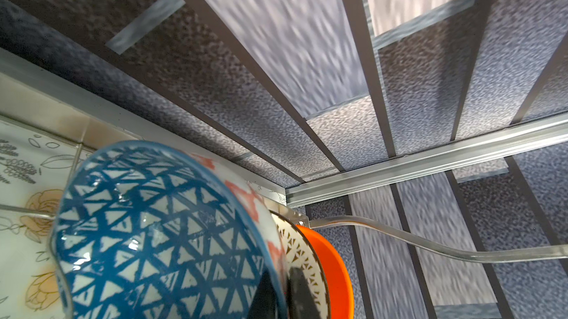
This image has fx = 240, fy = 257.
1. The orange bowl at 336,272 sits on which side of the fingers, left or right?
right
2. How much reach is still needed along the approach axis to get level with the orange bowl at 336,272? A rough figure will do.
76 mm
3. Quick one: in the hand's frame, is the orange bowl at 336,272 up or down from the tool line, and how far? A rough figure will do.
95 mm down
